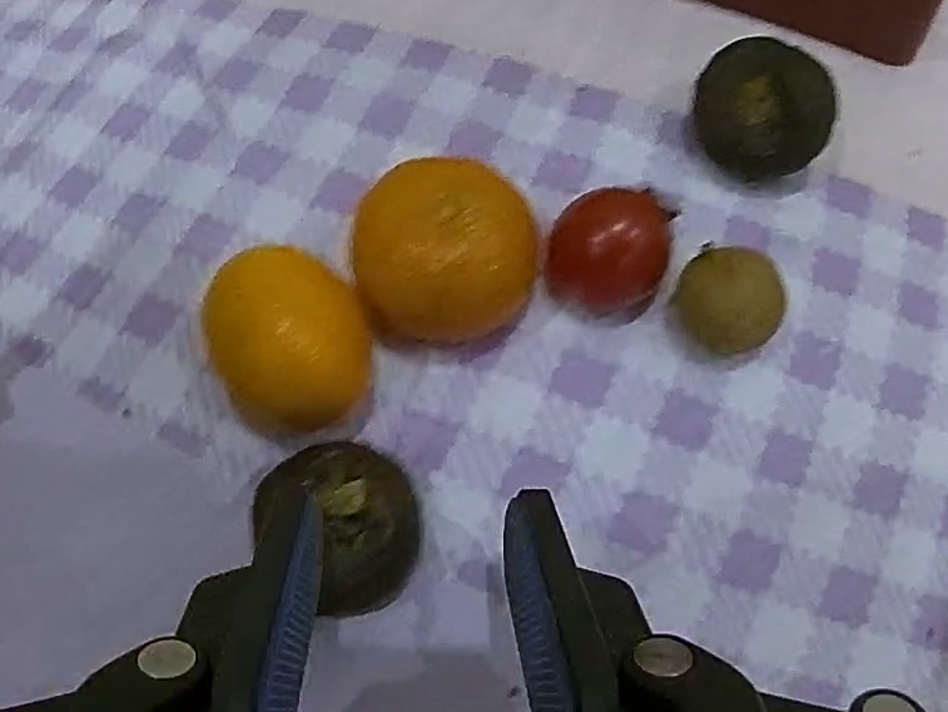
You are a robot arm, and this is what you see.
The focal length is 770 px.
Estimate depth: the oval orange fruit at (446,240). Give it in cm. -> about 15.9 centimetres
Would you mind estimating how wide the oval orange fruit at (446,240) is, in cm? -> about 4.0 centimetres
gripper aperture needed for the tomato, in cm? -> about 2.7 centimetres
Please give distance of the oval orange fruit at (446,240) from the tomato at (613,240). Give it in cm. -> about 3.7 centimetres
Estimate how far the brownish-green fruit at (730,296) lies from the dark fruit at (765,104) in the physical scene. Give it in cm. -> about 5.7 centimetres
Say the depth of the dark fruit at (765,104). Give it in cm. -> about 17.7 centimetres
